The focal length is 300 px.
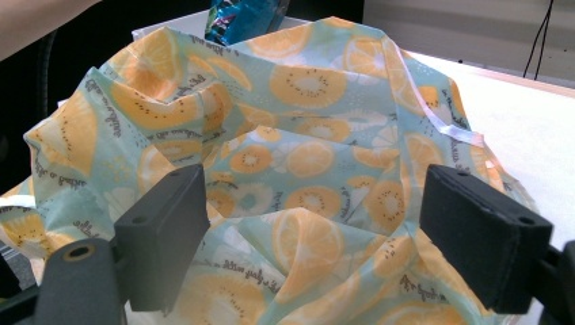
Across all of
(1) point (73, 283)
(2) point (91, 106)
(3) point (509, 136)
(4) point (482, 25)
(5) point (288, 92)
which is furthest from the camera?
(4) point (482, 25)

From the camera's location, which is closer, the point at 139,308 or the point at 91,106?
the point at 139,308

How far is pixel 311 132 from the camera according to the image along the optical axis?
0.21m

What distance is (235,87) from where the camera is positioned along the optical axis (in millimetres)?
205

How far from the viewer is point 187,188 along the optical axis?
0.08 meters

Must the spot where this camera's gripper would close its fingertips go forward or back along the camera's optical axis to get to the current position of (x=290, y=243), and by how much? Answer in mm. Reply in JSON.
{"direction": "forward", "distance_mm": 37}

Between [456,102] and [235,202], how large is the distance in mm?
163

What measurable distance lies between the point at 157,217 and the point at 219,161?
14.8 cm

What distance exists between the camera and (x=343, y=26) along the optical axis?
20.1cm

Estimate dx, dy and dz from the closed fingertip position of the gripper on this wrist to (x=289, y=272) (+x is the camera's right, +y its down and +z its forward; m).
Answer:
(-0.008, 0.048, 0.033)

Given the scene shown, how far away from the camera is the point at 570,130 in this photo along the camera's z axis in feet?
0.97

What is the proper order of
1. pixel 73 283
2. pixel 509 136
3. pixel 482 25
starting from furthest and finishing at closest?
pixel 482 25
pixel 509 136
pixel 73 283

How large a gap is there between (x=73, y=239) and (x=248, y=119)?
12.6 cm

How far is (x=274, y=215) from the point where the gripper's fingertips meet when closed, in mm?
50

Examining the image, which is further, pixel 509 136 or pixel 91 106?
pixel 509 136

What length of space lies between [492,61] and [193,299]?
5.256 ft

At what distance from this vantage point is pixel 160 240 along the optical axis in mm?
67

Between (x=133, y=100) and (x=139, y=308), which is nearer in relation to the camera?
(x=139, y=308)

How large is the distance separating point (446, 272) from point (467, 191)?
69 millimetres

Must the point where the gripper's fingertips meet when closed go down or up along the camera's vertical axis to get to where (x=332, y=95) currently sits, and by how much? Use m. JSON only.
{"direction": "up", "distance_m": 0.052}

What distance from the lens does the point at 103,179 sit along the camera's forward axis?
0.14 metres

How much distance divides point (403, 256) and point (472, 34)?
60.50 inches

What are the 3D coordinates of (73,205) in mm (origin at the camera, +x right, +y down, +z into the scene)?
(-111, 23, 153)

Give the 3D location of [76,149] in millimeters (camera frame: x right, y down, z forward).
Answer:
(-102, -6, 141)

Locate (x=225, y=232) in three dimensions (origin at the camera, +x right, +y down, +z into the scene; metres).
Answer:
(-0.030, 0.035, 0.145)

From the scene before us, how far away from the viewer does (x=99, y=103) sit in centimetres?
14.0

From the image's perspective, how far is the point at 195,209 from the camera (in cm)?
9.0
